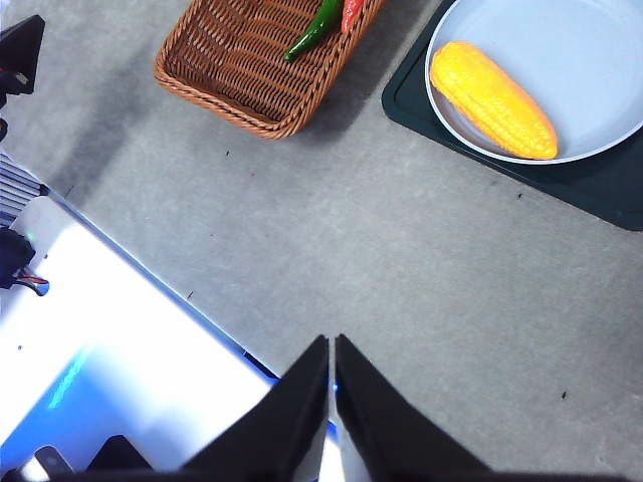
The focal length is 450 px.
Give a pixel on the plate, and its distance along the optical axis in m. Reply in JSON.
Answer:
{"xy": [583, 70], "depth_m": 0.398}

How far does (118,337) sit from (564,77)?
1.625 ft

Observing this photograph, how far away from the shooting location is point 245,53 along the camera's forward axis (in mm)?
512

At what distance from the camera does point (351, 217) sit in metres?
0.43

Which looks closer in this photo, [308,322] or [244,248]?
[308,322]

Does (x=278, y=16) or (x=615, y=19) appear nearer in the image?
(x=615, y=19)

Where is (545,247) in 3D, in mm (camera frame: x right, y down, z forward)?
(178, 7, 376)

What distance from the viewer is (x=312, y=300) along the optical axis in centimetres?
42.4

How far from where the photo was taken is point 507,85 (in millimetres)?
372

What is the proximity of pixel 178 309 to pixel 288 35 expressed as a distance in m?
0.32

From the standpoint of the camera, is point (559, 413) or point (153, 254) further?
point (153, 254)

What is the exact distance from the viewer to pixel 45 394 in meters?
0.48

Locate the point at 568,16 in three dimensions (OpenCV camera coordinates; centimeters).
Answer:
(21.7, -20.3, 41.3)

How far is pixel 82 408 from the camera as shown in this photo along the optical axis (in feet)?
1.50

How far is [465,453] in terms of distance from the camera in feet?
0.23

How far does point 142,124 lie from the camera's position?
21.47 inches

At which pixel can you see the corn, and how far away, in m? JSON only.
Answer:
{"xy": [492, 97], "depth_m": 0.372}

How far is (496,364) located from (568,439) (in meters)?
0.07

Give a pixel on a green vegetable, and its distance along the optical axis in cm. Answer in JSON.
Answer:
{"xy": [313, 28], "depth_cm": 46.3}

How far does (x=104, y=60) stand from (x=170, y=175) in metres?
0.21
